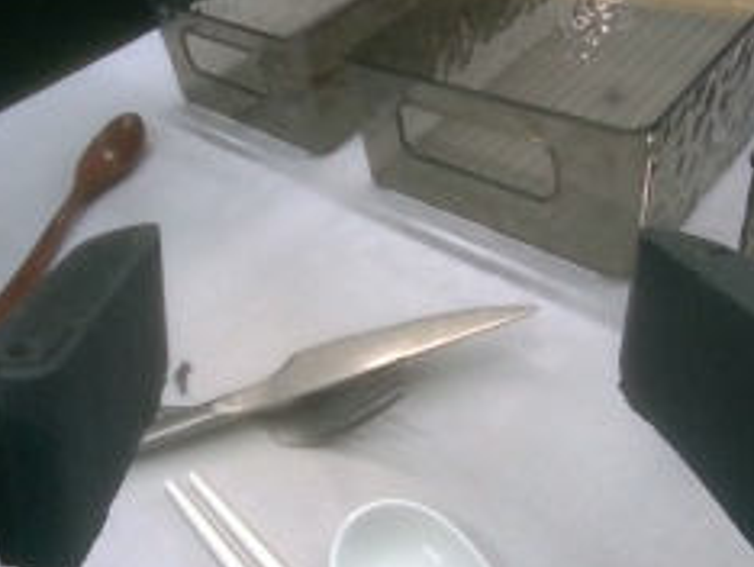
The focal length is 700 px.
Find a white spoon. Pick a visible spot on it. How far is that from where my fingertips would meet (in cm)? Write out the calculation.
Where the fingertips would meet: at (386, 261), depth ~ 11.2 cm
White spoon: at (404, 558), depth ~ 20.9 cm
Forward = object depth - fingertip depth = 20.9 - 11.2 = 9.7 cm
Right of the fingertips ~ 1.3 cm
Down from the fingertips ~ 9.5 cm
Straight-line distance = sqrt(forward**2 + right**2 + down**2) = sqrt(9.7**2 + 1.3**2 + 9.5**2) = 13.6 cm
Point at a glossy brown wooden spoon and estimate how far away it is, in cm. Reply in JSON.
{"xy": [111, 156], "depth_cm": 43.3}
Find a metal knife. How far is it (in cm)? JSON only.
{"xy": [333, 362], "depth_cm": 26.9}
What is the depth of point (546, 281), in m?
0.30
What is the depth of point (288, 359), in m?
0.30
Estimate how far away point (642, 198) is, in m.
0.26
